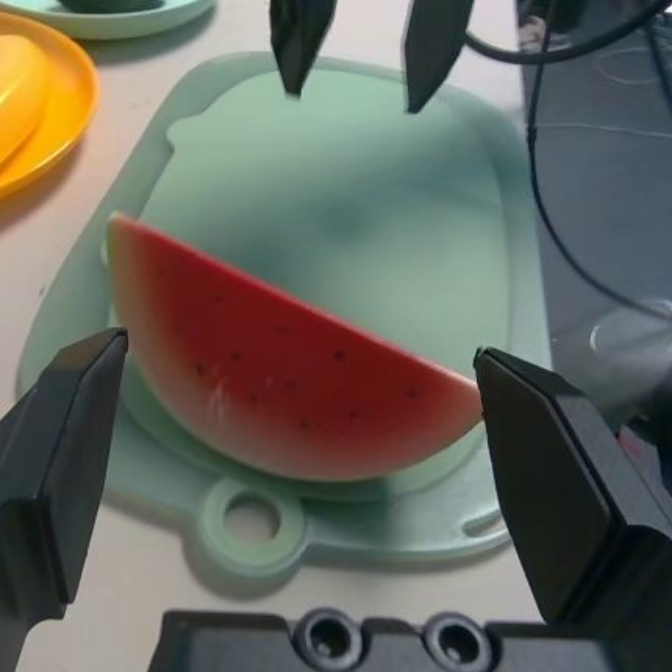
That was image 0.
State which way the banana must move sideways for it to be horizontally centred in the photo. right
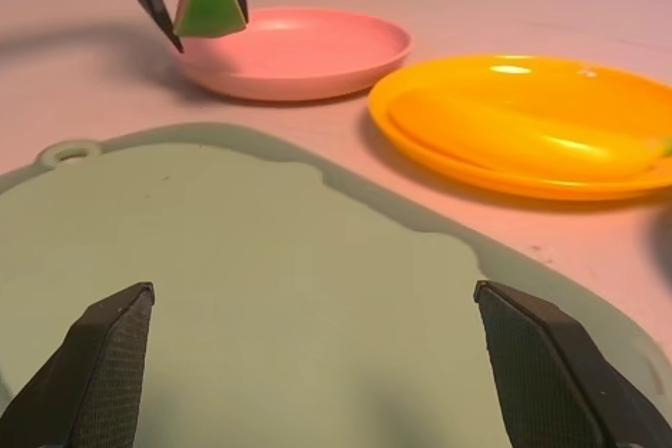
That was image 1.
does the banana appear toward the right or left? right
